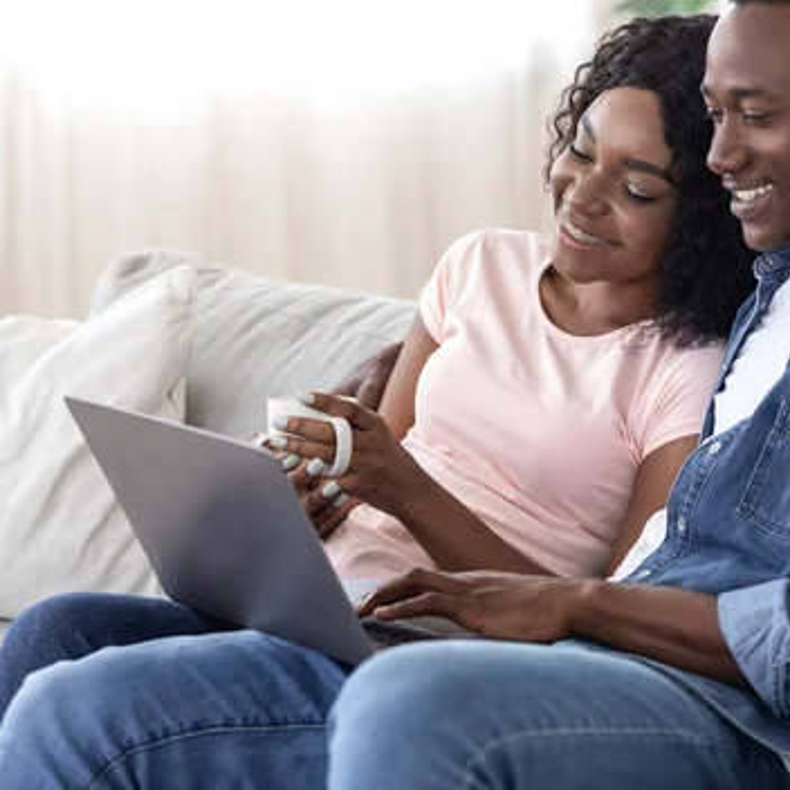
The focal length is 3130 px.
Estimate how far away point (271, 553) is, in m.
2.653
